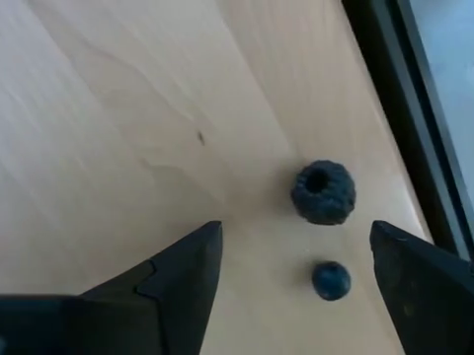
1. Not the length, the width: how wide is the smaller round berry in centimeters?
Just about 1.5cm.
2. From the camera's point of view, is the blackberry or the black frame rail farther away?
The more distant is the black frame rail.
